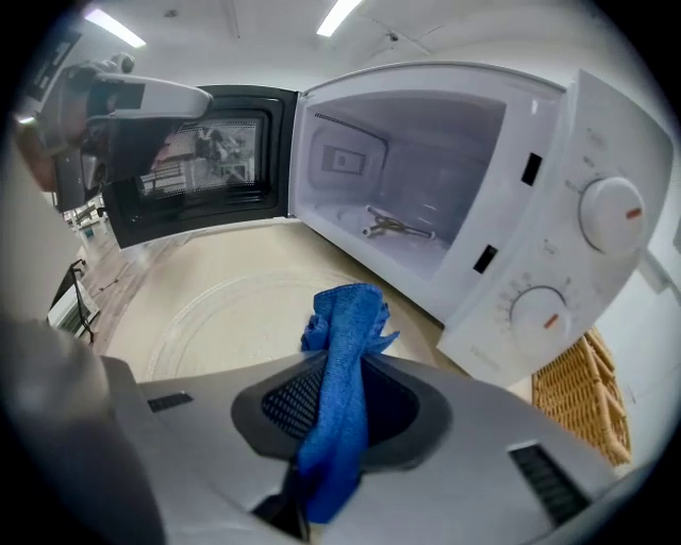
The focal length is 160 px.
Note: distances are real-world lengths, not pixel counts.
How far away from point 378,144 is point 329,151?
14.7 centimetres

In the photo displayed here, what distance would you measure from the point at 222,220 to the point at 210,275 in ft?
0.43

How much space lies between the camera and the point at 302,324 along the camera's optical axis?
149mm

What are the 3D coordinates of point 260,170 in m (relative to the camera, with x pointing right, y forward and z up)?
(-0.148, 0.242, 0.183)

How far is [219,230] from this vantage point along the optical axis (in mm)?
255

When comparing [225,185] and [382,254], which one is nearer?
[382,254]

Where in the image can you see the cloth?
(343, 330)

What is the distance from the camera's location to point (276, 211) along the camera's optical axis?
29.4 cm

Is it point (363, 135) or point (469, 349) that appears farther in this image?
point (363, 135)

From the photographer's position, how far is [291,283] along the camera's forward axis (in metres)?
0.19

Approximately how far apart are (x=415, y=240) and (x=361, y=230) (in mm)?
109

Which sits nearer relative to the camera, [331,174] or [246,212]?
[246,212]

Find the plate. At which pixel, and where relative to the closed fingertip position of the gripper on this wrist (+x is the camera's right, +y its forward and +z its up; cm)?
[214,319], offset (-12.0, 2.4, 0.6)

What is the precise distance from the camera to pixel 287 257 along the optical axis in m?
0.23

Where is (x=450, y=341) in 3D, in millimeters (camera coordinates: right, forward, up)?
(94, 119, -60)

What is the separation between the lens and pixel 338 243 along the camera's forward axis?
0.24 m

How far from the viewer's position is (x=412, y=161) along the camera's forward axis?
0.34 metres

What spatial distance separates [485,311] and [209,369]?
21.8cm

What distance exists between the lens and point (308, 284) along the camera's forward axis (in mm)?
192
